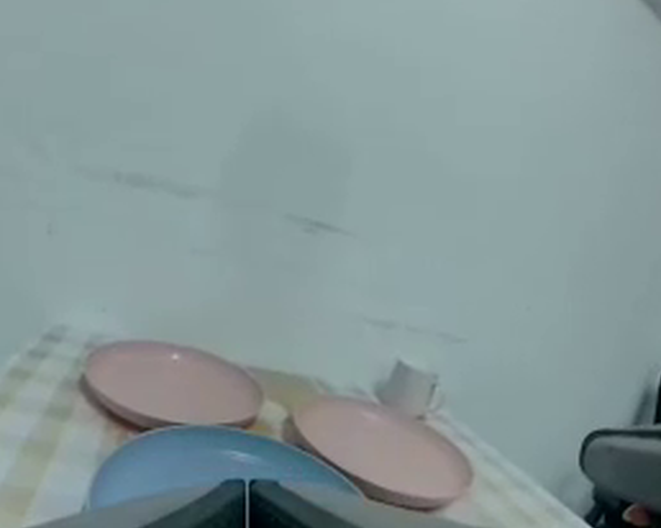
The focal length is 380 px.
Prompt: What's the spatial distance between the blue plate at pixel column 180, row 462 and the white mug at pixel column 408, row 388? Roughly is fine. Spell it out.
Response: forty-six centimetres

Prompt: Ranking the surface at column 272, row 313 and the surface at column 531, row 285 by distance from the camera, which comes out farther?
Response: the surface at column 531, row 285

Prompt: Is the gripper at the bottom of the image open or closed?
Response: Closed.

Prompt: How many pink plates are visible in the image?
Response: There are two pink plates visible.

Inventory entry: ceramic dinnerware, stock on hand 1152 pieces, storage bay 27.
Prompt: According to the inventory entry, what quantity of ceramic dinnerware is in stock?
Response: 1152 pieces.

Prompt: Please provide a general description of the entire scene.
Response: Pink and blue dishes and a white mug rest on a checked tablecloth beside a pale wall with several dark scuff marks. The dark jaws of a gripper appear at the bottom edge, and a rounded dark grey object is partly visible at the right.

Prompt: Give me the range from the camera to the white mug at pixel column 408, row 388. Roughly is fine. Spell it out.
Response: sixty-seven centimetres

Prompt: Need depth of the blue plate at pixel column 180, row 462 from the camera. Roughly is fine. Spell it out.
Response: thirty-one centimetres

